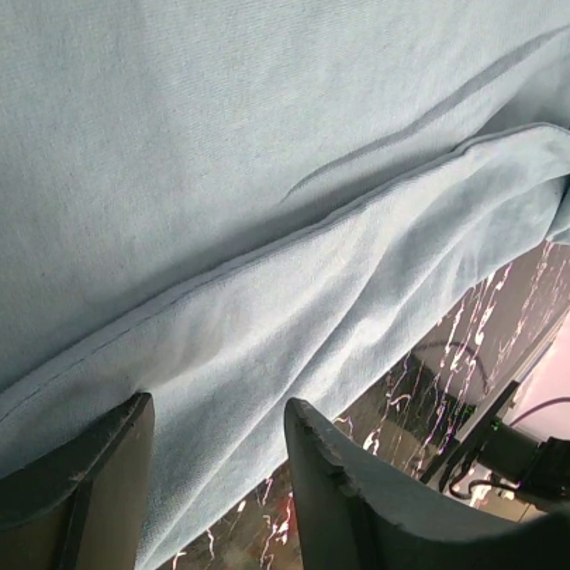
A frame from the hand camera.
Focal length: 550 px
fingertips to the blue cloth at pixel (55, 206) - 6.9 centimeters
